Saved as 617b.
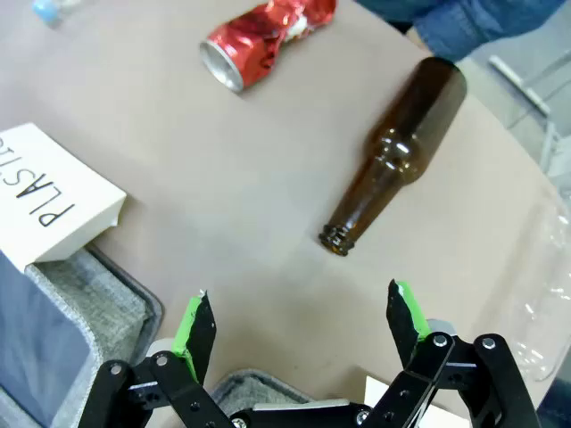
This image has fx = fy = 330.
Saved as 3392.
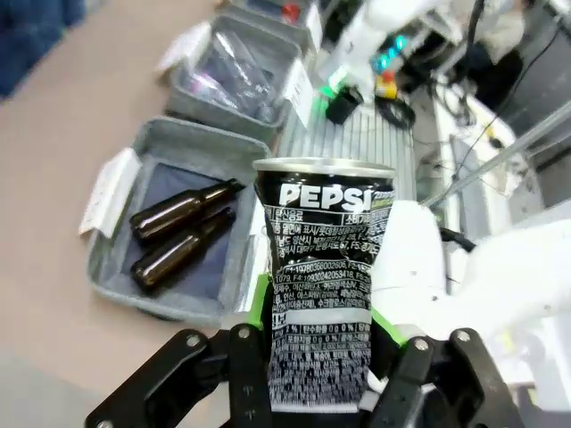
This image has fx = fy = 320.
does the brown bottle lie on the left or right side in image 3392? left
